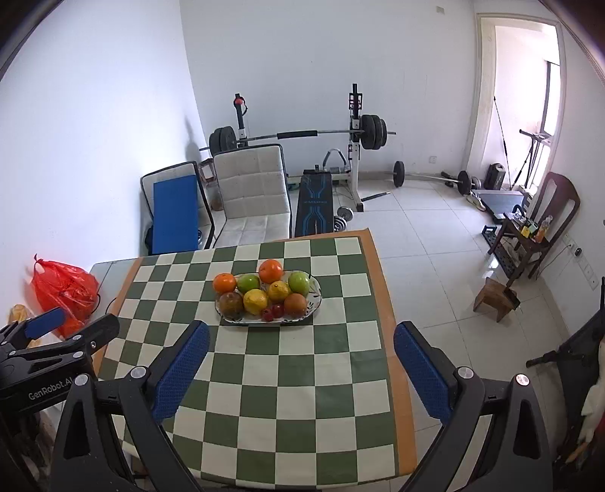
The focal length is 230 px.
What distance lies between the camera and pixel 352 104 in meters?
1.630

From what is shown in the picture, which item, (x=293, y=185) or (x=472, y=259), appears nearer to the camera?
(x=472, y=259)

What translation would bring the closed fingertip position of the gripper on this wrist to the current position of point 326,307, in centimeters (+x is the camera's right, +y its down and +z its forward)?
(6.3, 9.0, 44.6)

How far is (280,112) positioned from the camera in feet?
6.286

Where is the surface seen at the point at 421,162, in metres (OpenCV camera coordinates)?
(1.397, -1.090, 2.281)

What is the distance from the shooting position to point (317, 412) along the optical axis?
0.398 m

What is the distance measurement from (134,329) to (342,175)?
7.255 ft

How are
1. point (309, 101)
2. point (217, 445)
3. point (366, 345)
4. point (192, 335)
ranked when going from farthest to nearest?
point (309, 101) → point (366, 345) → point (217, 445) → point (192, 335)

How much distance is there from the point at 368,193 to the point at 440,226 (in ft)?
2.642

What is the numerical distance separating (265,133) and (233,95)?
1.744 feet

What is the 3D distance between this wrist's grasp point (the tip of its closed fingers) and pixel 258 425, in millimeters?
410

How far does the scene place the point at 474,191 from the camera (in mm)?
2087

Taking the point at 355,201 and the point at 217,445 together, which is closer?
the point at 217,445

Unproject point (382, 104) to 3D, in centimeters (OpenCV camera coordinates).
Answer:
(80.1, -148.9, 182.9)

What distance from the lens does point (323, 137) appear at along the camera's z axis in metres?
2.085

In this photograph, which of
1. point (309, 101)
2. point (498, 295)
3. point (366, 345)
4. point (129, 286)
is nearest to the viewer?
point (366, 345)

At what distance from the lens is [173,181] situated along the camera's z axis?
114.0 cm

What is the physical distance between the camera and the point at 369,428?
14.18 inches

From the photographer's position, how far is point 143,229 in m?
1.207

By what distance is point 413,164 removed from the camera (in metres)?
2.308

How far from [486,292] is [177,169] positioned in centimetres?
200.4

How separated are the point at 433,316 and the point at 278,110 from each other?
2.155m

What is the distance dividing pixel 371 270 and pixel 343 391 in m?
0.344

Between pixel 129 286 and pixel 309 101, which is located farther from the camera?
pixel 309 101

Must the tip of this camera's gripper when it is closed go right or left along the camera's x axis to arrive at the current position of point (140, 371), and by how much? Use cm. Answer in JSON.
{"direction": "left", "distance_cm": 6.2}

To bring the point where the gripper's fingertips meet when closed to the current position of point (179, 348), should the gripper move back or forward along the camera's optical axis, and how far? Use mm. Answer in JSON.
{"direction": "back", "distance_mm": 45}

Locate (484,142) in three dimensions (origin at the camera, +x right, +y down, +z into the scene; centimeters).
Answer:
(218.0, -135.9, 186.2)
